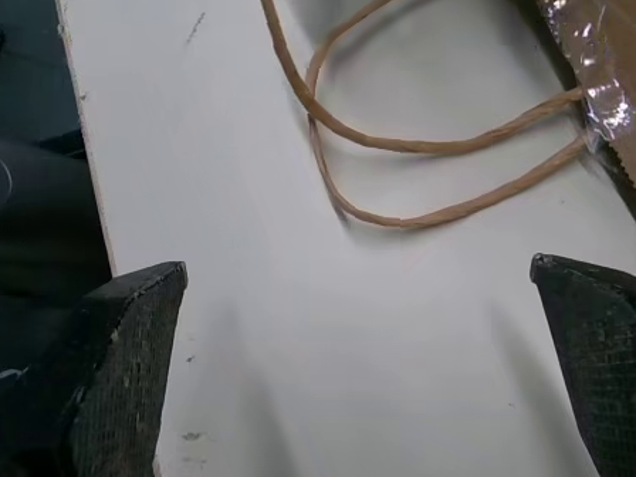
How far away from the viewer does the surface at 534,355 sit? Approx. 6in
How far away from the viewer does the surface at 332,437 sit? Approx. 5in
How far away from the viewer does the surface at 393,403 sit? Approx. 6in
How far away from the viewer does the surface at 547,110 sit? Approx. 7in
